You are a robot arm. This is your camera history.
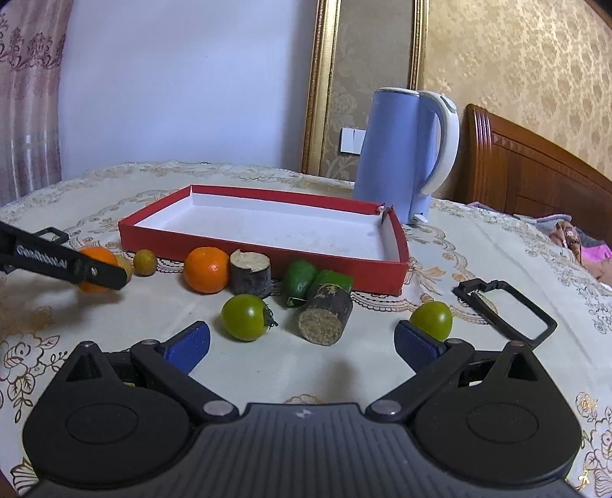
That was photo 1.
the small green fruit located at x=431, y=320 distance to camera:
19.0 cm
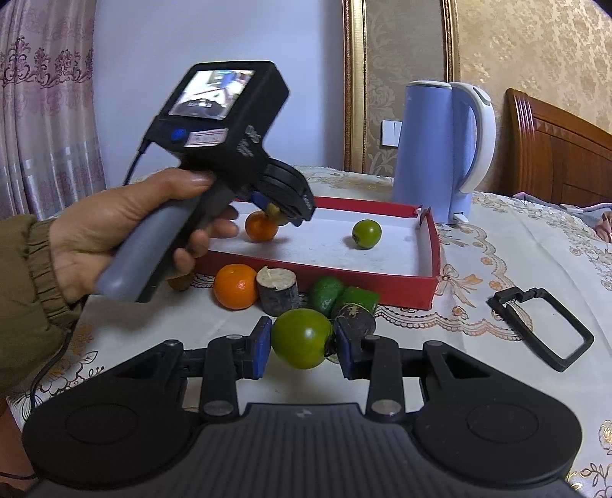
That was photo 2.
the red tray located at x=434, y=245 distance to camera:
28.3 cm
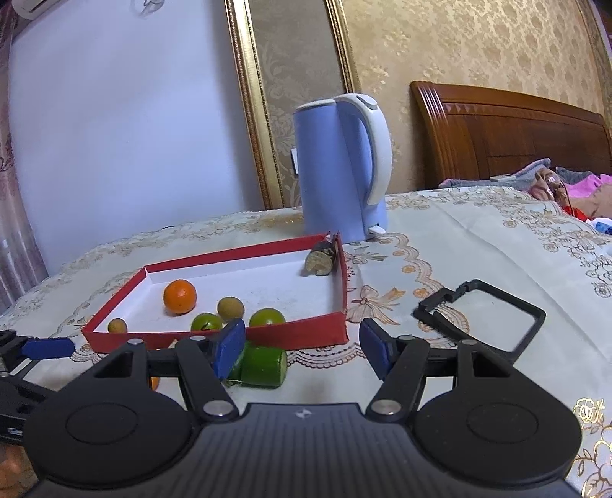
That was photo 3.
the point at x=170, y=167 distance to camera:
105.1 cm
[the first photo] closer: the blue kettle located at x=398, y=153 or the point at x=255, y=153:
the blue kettle located at x=398, y=153
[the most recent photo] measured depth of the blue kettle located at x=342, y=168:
40.7 cm
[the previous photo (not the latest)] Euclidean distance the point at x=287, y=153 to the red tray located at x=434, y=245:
94.3 cm
